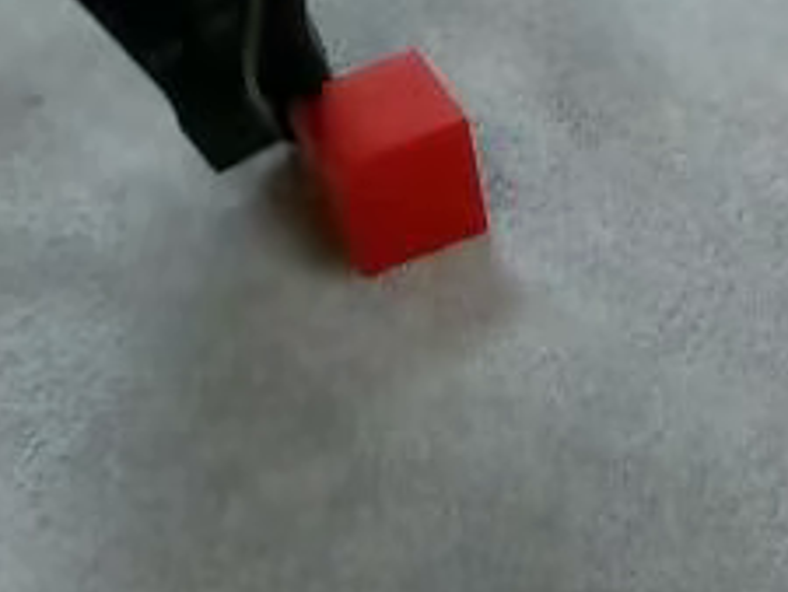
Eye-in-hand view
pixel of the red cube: (394, 159)
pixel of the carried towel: not in frame
